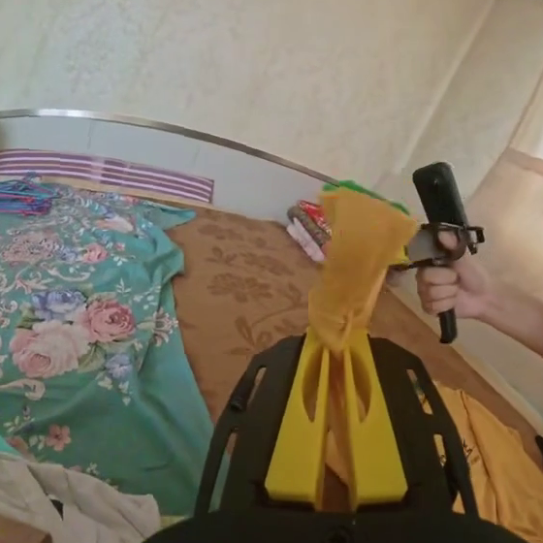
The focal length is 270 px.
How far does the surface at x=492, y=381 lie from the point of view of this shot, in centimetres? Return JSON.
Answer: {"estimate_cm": 72.3}
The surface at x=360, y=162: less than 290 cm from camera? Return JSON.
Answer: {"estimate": true}
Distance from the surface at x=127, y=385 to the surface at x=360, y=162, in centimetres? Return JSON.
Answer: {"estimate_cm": 167.7}
